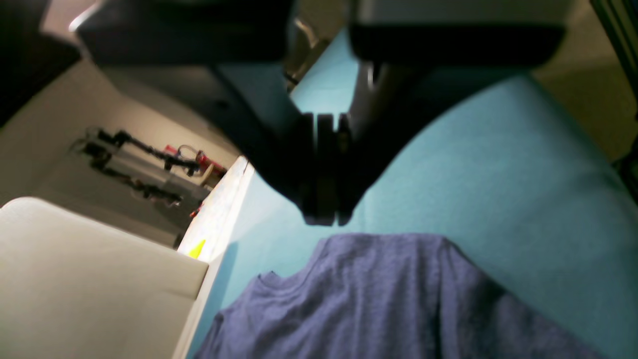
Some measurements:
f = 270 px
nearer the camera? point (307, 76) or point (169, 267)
Point (169, 267) is the nearer one.
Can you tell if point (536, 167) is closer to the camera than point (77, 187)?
yes
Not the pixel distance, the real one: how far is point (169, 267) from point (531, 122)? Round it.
I get 0.76 m.
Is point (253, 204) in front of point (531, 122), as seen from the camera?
no
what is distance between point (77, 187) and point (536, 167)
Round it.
They're about 3.92 m apart.
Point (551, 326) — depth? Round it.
Maybe 0.13 m.
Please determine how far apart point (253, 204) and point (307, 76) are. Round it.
Approximately 0.47 m.
